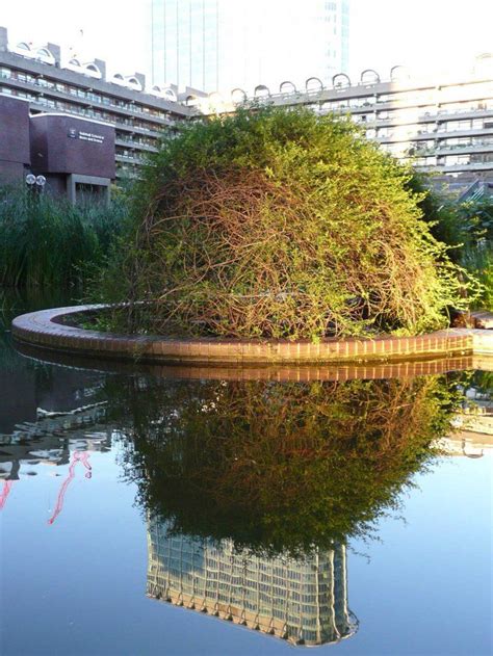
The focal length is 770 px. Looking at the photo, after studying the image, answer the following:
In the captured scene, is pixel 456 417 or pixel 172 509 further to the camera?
pixel 456 417

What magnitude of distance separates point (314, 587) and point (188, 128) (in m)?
5.99

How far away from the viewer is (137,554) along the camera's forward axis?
9.05ft

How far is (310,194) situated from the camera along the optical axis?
6.90 meters

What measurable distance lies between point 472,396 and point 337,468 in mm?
2206

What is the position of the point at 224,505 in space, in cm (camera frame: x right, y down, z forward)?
(-9, 74, 321)

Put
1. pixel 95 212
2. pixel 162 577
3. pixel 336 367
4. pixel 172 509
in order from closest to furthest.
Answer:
1. pixel 162 577
2. pixel 172 509
3. pixel 336 367
4. pixel 95 212

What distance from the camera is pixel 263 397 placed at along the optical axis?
5410 millimetres

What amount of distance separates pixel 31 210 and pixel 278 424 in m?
12.3

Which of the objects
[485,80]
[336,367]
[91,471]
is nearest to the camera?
[91,471]

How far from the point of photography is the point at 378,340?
7.05m

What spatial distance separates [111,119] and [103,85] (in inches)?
120

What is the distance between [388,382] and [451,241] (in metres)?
3.32

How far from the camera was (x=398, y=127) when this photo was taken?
245 feet

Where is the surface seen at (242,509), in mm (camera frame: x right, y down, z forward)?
(-15, 750, 3172)

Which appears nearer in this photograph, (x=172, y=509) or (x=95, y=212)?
(x=172, y=509)

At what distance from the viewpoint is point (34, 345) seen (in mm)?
8125

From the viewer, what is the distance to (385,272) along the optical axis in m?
7.32

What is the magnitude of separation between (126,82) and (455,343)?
67267 millimetres

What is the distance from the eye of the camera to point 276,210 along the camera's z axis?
274 inches

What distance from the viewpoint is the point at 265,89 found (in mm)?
77625

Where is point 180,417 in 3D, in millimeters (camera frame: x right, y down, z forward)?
(-412, 558, 4801)

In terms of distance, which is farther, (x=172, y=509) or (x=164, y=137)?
(x=164, y=137)
